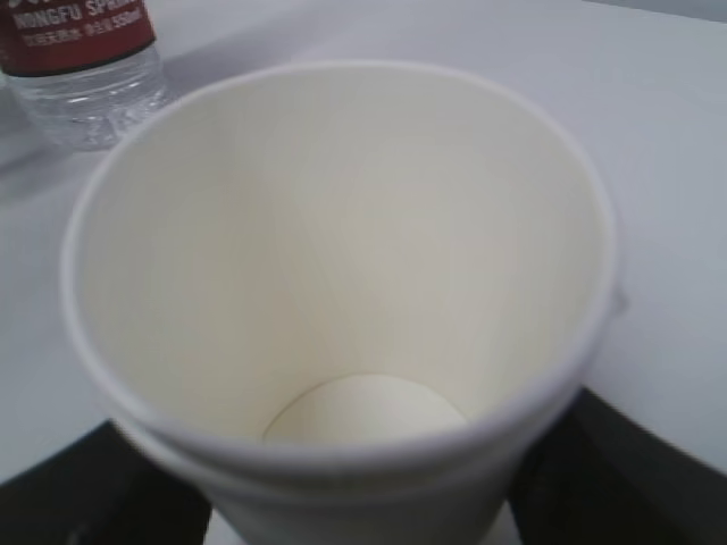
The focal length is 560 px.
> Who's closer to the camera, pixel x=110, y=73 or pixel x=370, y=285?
pixel x=370, y=285
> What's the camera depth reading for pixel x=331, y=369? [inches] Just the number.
6.0
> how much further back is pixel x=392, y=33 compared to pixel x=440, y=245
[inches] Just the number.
9.2
